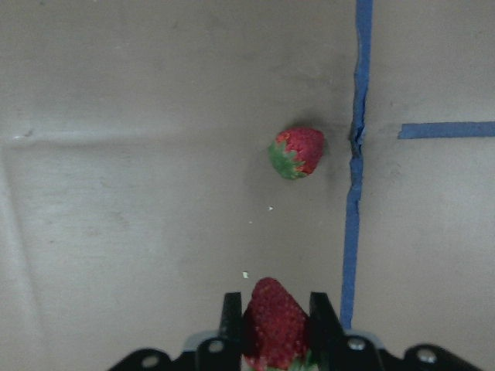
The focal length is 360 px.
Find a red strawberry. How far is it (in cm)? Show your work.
Location: (296, 151)
Opposite edges: (269, 153), (322, 153)
Size in the image = 322 - 269 = 53 px
Physical size ≈ 3.2 cm
Distance from the camera = focal length · physical size / size in the image = 360 · 3.2 / 53 = 21.7 cm
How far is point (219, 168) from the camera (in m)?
0.24
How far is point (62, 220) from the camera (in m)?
0.25
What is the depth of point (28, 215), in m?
0.24
